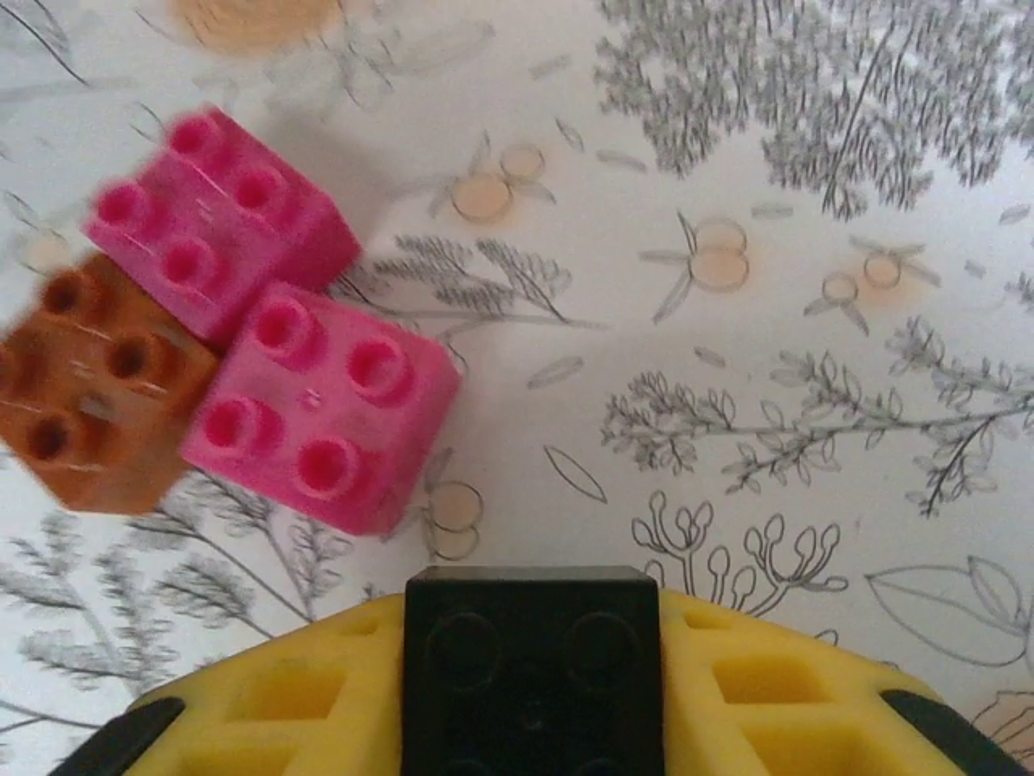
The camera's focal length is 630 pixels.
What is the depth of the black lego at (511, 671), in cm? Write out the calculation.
Actual size ≈ 3.2 cm
Edges: (403, 671), (661, 671)
Size in the image = 661 − 403 = 258 px
Distance from the camera = focal length × actual size ÷ size in the image = 630 × 3.2 ÷ 258 = 7.8 cm
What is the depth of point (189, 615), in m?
0.108
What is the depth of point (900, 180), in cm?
12.2
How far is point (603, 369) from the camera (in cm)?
11.6
